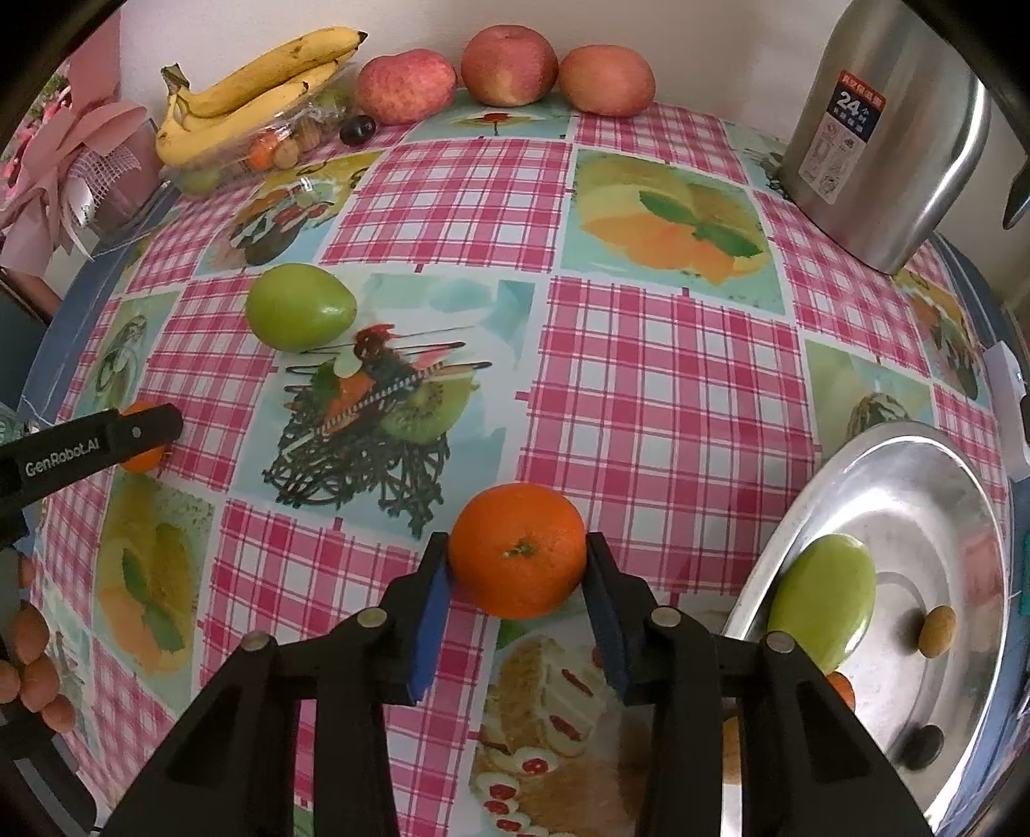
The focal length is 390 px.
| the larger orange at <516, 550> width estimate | 3.7 centimeters |
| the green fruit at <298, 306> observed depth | 13.2 centimeters |
